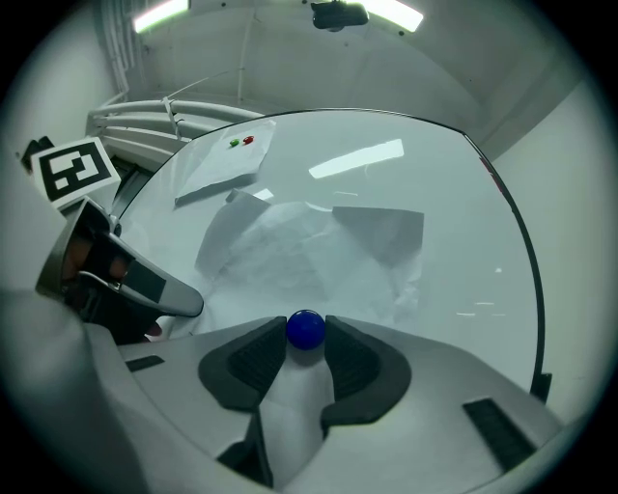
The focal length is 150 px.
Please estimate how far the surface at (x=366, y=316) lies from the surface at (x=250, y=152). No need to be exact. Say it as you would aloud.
Three hundred thirty-seven millimetres

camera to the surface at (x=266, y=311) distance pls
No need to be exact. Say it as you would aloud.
One hundred twelve millimetres

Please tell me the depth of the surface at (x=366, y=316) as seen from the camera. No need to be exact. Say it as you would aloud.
Ninety-eight millimetres

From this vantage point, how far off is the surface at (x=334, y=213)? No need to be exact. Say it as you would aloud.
One hundred forty-three millimetres

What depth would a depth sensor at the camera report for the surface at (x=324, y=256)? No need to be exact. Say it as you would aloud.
One hundred twenty-seven millimetres

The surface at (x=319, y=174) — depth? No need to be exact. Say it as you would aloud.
One hundred ninety millimetres

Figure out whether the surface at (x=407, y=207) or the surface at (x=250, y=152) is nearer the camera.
The surface at (x=407, y=207)

